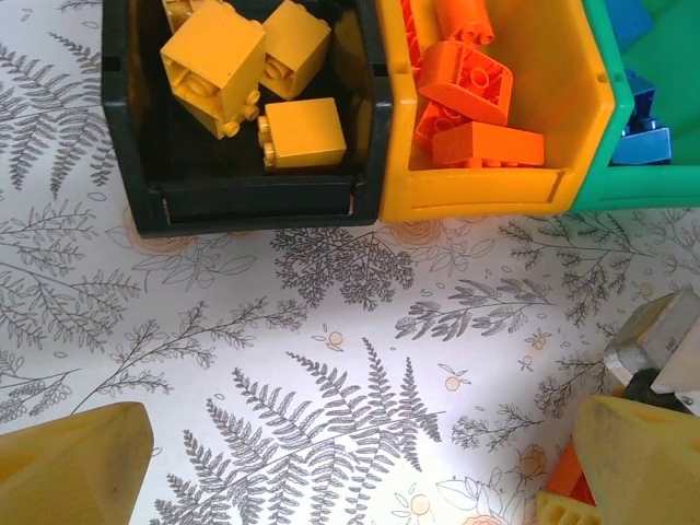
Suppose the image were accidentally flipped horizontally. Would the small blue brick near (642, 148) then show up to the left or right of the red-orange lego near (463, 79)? Left.
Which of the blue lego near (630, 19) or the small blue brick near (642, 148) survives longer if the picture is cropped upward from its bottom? The blue lego.
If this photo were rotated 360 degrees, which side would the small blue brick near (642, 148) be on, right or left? Right.
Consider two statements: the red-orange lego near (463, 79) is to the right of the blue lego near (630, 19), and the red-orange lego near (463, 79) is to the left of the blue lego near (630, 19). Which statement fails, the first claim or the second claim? The first claim.
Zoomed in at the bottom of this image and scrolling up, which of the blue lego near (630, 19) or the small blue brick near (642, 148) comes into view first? The small blue brick.
